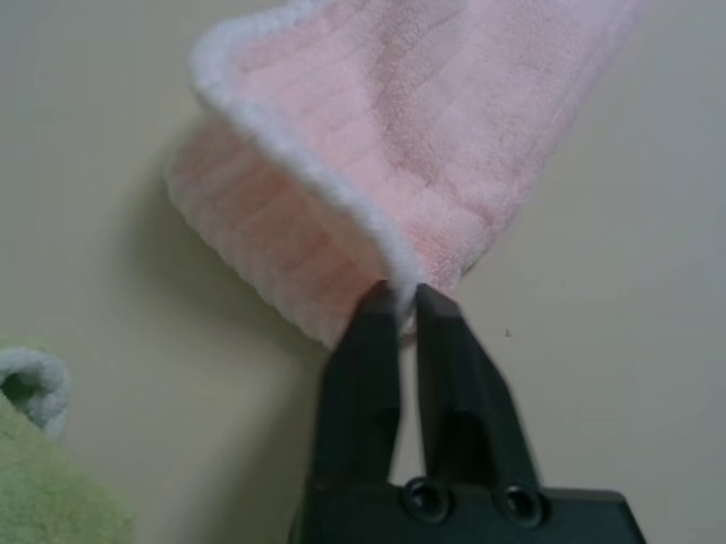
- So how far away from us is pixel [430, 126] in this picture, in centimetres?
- 16.3 cm
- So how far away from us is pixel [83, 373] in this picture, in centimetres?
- 13.3 cm
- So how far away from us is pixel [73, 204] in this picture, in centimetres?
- 15.3 cm
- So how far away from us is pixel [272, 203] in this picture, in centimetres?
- 13.4 cm
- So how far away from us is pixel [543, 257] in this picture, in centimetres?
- 15.3 cm
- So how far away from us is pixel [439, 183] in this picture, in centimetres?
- 15.8 cm
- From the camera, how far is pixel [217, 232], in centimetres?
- 13.5 cm
